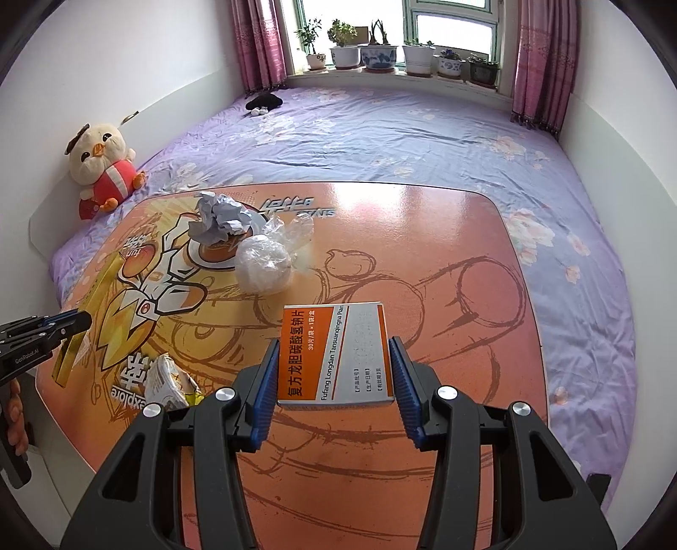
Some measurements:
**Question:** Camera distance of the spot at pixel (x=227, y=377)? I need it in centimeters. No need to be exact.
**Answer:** 16

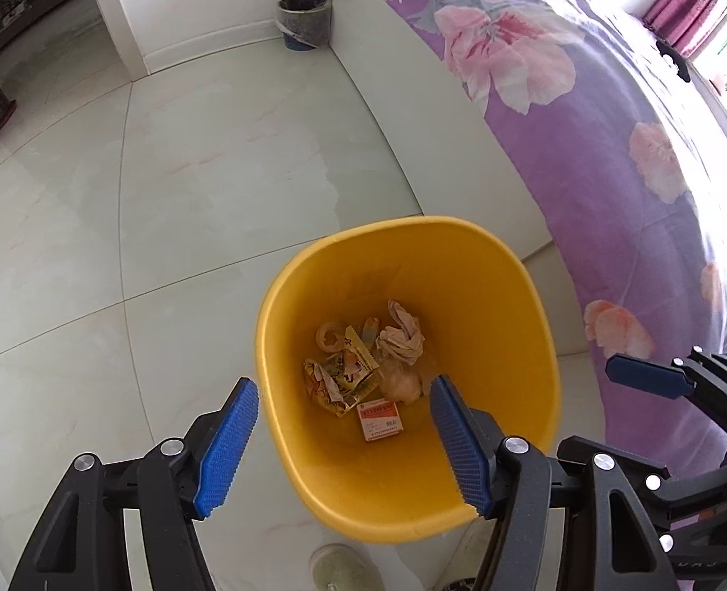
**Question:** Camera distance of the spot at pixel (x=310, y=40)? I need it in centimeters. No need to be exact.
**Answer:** 74

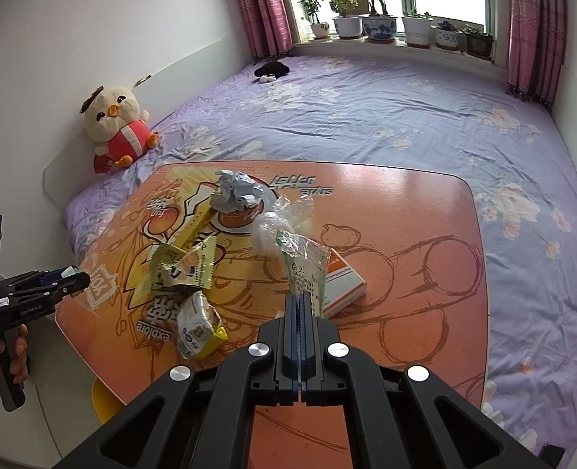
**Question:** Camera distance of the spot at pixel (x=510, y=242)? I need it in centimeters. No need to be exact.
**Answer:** 43

